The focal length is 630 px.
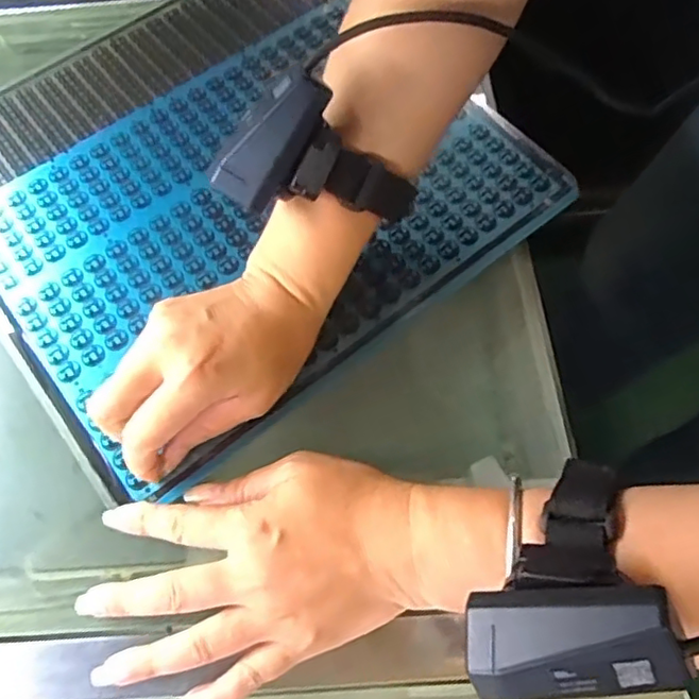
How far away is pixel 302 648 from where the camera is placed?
0.30 m

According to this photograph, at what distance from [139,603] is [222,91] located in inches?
13.79

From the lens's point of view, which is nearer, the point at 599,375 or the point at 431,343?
the point at 431,343

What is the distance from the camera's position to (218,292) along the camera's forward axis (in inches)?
13.62

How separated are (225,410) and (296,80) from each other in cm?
16.9

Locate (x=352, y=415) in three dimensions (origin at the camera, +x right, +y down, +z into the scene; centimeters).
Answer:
(0.1, 3.8, 36.8)

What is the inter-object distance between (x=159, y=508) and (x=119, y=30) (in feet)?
1.26

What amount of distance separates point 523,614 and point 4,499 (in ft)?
0.92

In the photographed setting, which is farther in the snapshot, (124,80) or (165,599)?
(124,80)

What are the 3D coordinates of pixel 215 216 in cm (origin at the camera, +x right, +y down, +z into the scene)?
(-9.0, -8.9, 41.6)

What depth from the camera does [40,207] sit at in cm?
41.7

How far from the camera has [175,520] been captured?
1.032 ft

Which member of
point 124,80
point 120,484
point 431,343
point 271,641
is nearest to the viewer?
point 271,641

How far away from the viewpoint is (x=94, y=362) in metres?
0.37

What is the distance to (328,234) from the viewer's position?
1.087ft

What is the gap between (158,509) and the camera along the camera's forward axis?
0.33m

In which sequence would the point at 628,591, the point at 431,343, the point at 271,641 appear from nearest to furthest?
the point at 628,591
the point at 271,641
the point at 431,343

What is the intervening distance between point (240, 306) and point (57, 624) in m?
0.19

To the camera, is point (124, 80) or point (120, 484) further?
point (124, 80)

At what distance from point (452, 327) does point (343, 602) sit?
0.568 feet

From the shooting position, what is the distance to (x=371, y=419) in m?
0.37

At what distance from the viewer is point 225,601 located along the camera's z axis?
0.30 m

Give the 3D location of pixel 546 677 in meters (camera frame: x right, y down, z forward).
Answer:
(0.067, 0.111, 0.222)
